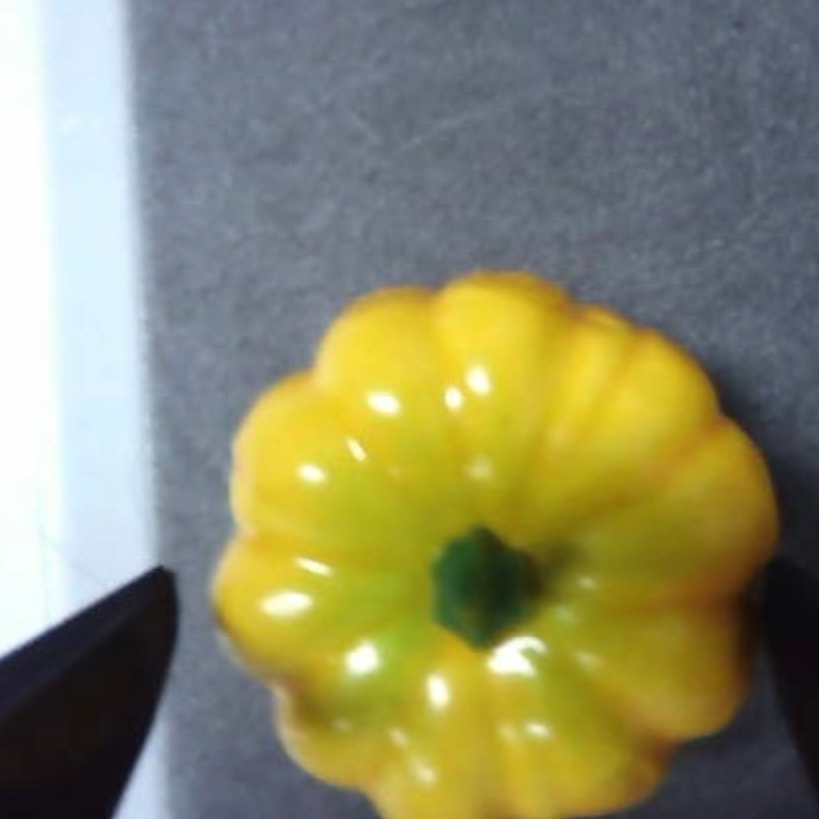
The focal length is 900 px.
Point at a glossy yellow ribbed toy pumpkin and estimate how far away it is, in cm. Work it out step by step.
Pixel: (493, 559)
Edge pixels: (295, 758), (693, 360)
Size in pixels = √((693 − 295)² + (758 − 360)²) = 563 px
Real size ≈ 7.2 cm
Distance from the camera = focal length × real size / size in pixels = 900 × 7.2 / 563 = 11.5 cm
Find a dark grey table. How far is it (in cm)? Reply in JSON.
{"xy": [613, 141], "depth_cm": 16.4}
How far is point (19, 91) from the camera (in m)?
0.169
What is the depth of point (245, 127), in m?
0.167
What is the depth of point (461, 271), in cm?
16.4
